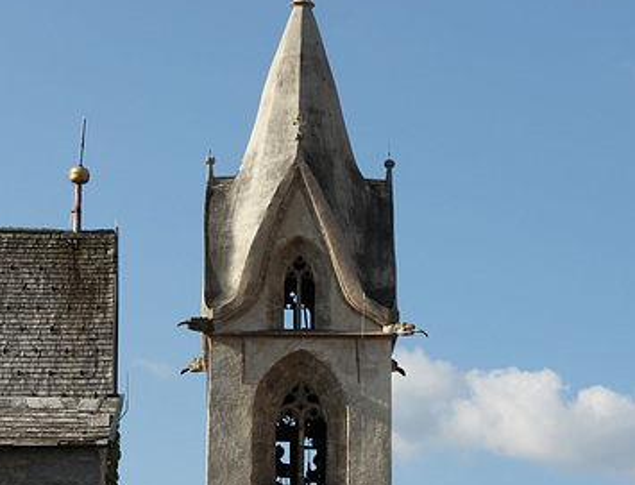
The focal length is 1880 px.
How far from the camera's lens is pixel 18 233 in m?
27.5

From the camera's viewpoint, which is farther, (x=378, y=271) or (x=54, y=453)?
(x=378, y=271)

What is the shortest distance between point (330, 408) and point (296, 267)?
230 centimetres

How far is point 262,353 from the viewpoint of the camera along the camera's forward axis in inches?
1109

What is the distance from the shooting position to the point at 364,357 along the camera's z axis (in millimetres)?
28211

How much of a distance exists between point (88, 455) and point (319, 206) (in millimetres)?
16000

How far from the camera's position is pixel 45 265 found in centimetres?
2691

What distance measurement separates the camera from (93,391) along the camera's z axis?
24697mm

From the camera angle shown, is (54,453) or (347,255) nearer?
(54,453)

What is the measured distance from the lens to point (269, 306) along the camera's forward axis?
2845 centimetres

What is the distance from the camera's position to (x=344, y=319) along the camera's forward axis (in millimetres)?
28356

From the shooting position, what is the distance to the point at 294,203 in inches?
1141

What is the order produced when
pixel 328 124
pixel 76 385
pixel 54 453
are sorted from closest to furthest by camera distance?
1. pixel 54 453
2. pixel 76 385
3. pixel 328 124

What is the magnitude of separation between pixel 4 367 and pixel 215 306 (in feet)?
13.8

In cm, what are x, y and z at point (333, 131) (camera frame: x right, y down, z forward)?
(26, -178, 3024)

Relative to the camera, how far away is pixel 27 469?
13.1 m

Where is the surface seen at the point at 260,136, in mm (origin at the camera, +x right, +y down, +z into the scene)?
(-920, -1695, 30185)

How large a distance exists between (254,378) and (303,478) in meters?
1.67

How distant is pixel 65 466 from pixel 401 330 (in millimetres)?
15248

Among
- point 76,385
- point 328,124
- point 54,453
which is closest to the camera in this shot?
point 54,453

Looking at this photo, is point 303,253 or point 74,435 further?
point 303,253

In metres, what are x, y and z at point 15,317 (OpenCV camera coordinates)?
(-4.20, 1.04, 25.92)

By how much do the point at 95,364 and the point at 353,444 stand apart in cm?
468
